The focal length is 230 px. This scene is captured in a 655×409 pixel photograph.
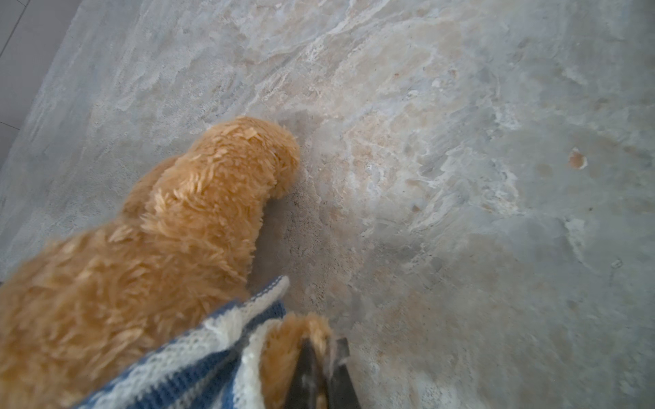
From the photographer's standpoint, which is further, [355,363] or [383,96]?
[383,96]

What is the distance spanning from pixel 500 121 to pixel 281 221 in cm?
16.3

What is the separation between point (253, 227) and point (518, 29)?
21.3 centimetres

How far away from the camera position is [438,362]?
0.131m

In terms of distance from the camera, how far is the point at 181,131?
0.845 ft

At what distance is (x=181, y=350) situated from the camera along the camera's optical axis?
69mm

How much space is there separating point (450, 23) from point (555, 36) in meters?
0.064

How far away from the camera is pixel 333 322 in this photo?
6.14 inches

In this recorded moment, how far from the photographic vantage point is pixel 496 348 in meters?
0.124

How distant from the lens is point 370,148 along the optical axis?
17.4 centimetres

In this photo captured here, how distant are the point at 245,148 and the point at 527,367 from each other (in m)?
0.186

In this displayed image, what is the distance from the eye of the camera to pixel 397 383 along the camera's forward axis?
13.6 cm

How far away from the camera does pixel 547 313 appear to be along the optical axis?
4.71 inches

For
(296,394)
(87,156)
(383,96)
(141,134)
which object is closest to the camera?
(296,394)

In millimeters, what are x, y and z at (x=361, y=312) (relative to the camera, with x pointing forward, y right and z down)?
(152, 30, 57)

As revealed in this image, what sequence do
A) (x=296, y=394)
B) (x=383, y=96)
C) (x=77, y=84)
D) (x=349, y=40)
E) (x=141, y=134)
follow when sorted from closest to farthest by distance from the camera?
(x=296, y=394), (x=383, y=96), (x=349, y=40), (x=141, y=134), (x=77, y=84)

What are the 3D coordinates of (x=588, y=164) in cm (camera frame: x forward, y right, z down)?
(12.7, 15.0, -2.9)

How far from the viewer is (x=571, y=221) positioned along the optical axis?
0.124m

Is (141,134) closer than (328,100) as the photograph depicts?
No

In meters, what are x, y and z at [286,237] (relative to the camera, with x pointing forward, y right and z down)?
(0.182, -0.023, 0.013)

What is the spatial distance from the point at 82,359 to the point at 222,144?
0.101 meters

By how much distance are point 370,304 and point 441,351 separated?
0.045 metres

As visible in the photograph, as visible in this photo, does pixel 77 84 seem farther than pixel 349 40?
Yes
